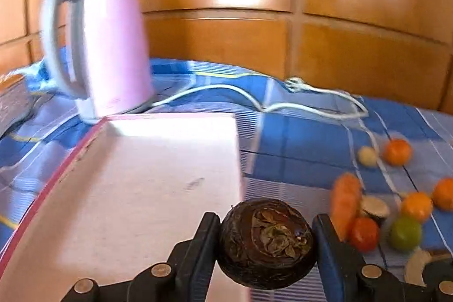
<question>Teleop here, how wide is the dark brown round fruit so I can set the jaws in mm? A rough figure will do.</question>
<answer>Around 38 mm</answer>
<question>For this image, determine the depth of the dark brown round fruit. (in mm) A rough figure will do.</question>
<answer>Around 96 mm</answer>
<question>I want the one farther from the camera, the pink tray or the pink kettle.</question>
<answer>The pink kettle</answer>
